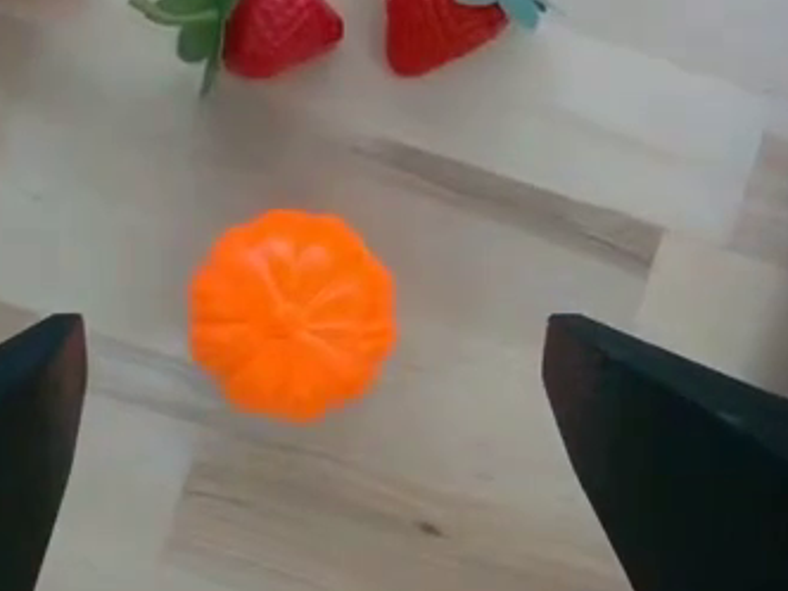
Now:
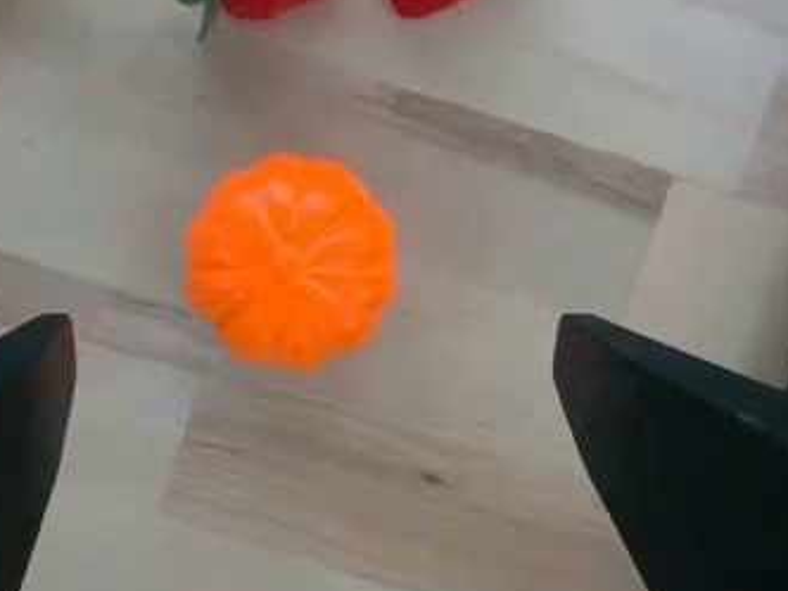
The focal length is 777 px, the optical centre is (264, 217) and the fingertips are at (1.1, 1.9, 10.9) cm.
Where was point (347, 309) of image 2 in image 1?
[347, 363]
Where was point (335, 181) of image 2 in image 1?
[335, 236]
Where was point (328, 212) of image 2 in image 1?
[328, 267]
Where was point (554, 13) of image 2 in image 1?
[545, 72]
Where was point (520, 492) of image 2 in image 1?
[518, 544]
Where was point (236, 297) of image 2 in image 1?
[238, 351]
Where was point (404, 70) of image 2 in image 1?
[401, 125]
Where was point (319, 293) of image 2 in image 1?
[319, 346]
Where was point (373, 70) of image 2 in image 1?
[370, 124]
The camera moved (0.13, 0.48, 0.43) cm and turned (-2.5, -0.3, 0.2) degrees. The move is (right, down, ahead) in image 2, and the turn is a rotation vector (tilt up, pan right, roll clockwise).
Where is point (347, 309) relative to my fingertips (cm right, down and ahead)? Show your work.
In image 1: (347, 363)
Lens distortion: small
Corrected for the turn = (347, 363) rotated by (2.5, 0.3, -0.2) degrees = (351, 328)
Parallax in y = 328 − 309 = 19 px
Pixels from centre = 328 − 217 = 111 px
Depth = (focal length × move down − pixels from centre × move ahead) / parallax = (777 × 0.48 − 111 × 0.43) / 19 = (372.96 − 47.73) / 19 = 325.23 / 19 = 17.1 cm
Right of the camera = (x − centre x) × depth / focal length = (347 − 264) × 17.1 / 777 = 1.8 cm
Down from the camera = (y − centre y) × depth / focal length = (309 − 217) × 17.1 / 777 = 2.0 cm
Offset = (right, down, depth) − fingertips = (1.8, 2.0, 17.1) − (1.1, 1.9, 10.9) = (0.7, 0.1, 6.2) cm
Would the fingertips close on that exact spot? no
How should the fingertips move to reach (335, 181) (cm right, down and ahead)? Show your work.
In image 1: (335, 236)
Lens distortion: small
Corrected for the turn = (335, 236) rotated by (2.5, 0.3, -0.2) degrees = (339, 202)
Parallax in y = 202 − 181 = 21 px
Pixels from centre = 202 − 217 = -15 px
Depth = (focal length × move down − pixels from centre × move ahead) / parallax = (777 × 0.48 − (-15) × 0.43) / 21 = (372.96 − (-6.45)) / 21 = 379.41 / 21 = 18.1 cm
Right of the camera = (x − centre x) × depth / focal length = (335 − 264) × 18.1 / 777 = 1.7 cm
Down from the camera = (y − centre y) × depth / focal length = (181 − 217) × 18.1 / 777 = -0.8 cm
Offset = (right, down, depth) − fingertips = (1.7, -0.8, 18.1) − (1.1, 1.9, 10.9) = (0.6, -2.7, 7.2) cm
Would the fingertips close on that exact spot? no
